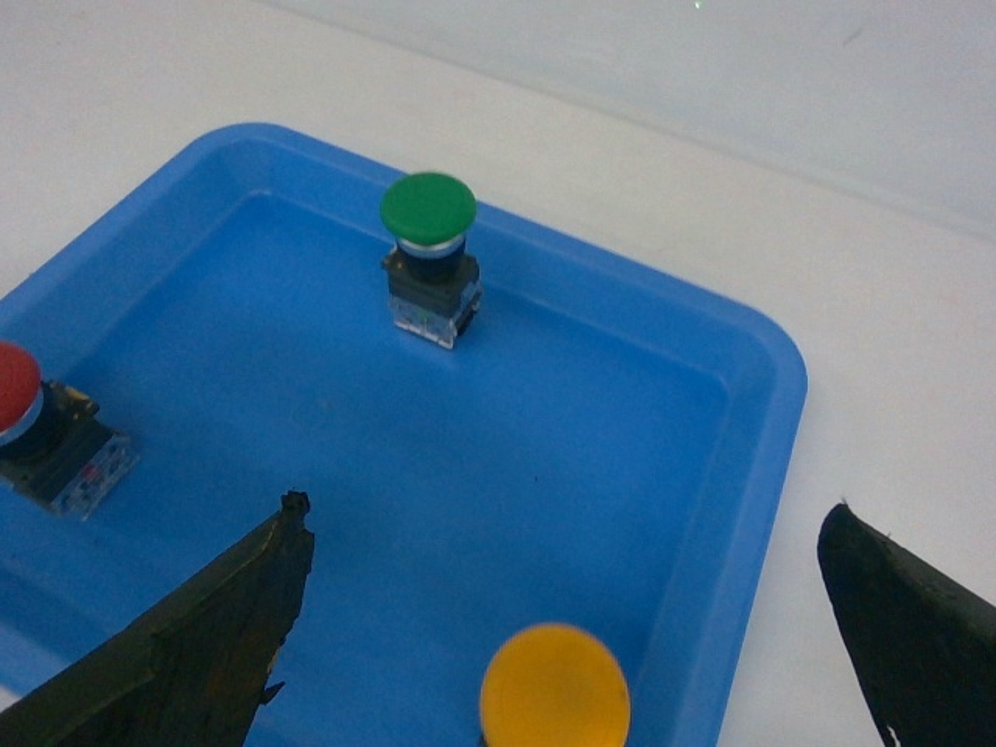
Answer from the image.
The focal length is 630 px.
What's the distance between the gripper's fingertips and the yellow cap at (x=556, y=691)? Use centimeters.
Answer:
8
